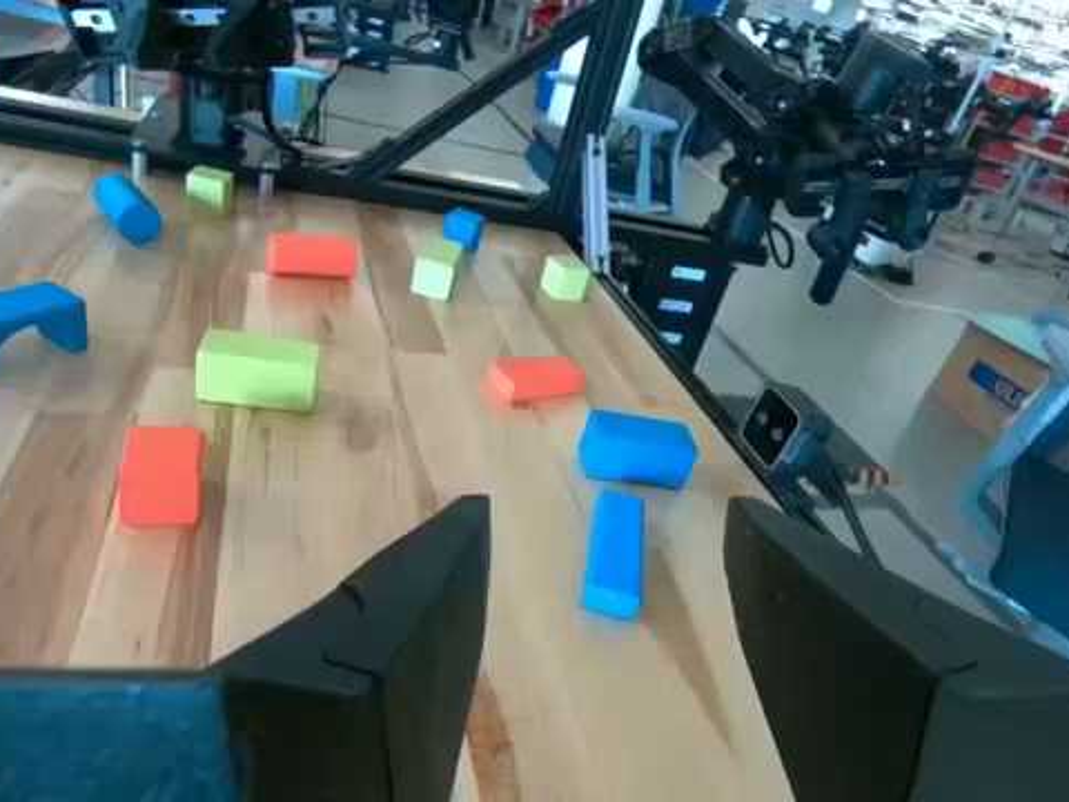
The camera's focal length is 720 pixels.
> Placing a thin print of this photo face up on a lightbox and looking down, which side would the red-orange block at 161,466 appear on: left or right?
Left
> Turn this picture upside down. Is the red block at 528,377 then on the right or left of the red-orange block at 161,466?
Left
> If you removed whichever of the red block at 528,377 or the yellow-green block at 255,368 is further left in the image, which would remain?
The red block
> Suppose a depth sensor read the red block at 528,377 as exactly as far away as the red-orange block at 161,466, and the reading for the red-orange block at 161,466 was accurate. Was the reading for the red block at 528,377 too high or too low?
Too low
